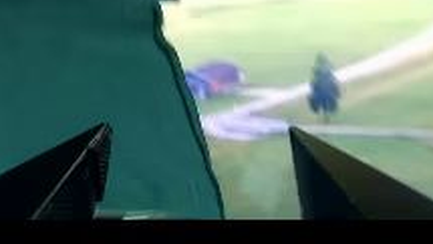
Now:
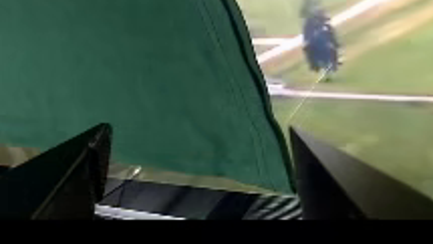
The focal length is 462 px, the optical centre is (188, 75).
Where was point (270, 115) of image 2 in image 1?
[208, 167]
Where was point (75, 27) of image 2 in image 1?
[13, 94]
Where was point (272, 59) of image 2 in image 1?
[215, 128]
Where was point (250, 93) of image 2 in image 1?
[193, 151]
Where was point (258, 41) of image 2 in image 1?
[205, 115]
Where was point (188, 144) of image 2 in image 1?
[128, 188]
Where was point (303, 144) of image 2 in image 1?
on the gripper
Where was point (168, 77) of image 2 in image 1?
[114, 138]
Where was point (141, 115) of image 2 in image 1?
hidden
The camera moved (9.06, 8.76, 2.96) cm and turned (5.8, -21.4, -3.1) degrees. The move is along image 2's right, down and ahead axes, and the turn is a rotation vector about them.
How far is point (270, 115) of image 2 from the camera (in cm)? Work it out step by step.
Same point in image 1: (208, 167)
Lens distortion: small
Without the rotation = (208, 167) rotated by (-5.8, 21.4, 3.1) degrees = (389, 234)
Parallax in x = 389 - 270 = 119 px
Pixels from centre = 389 - 188 = 201 px
Depth = (focal length * move right - pixels from centre * move ahead) / parallax = (462 * 9.06 - 201 * 2.96) / 119 = (4185.72 - 594.96) / 119 = 3590.76 / 119 = 30.2 cm
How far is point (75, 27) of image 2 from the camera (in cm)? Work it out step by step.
Same point in image 1: (13, 94)
Lens distortion: small
Without the rotation = (13, 94) rotated by (-5.8, 21.4, 3.1) degrees = (191, 134)
Parallax in x = 191 - 75 = 116 px
Pixels from centre = 191 - 188 = 3 px
Depth = (focal length * move right - pixels from centre * move ahead) / parallax = (462 * 9.06 - 3 * 2.96) / 116 = (4185.72 - 8.88) / 116 = 4176.84 / 116 = 36.0 cm
